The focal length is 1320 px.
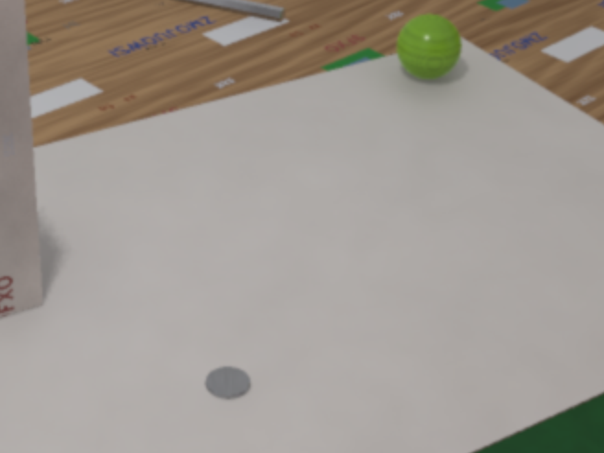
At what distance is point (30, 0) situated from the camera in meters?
0.881

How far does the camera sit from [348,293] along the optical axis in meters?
0.627

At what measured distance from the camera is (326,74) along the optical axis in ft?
2.668

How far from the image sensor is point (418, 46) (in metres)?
0.790

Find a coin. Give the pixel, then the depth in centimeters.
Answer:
(227, 382), 56.6 centimeters

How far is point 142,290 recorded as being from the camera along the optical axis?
24.42 inches

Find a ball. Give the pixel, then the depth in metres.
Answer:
(429,46), 0.788 metres

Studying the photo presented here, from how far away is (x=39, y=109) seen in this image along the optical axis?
759 millimetres

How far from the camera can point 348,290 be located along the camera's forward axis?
62.9 cm
